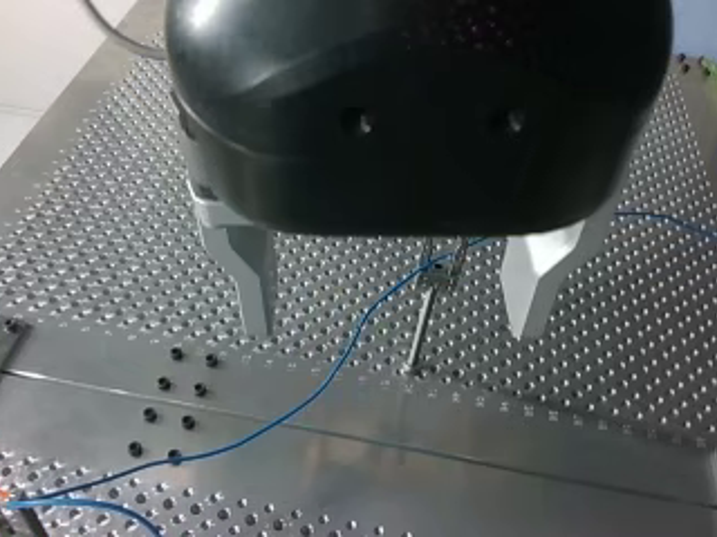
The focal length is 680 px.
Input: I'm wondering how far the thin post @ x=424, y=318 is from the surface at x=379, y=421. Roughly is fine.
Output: Approx. 0.09 m
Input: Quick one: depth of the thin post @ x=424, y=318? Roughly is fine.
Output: Approx. 0.53 m
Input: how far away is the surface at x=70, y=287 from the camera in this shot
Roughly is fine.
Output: Approx. 0.61 m
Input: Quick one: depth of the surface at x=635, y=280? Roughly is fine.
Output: Approx. 0.68 m
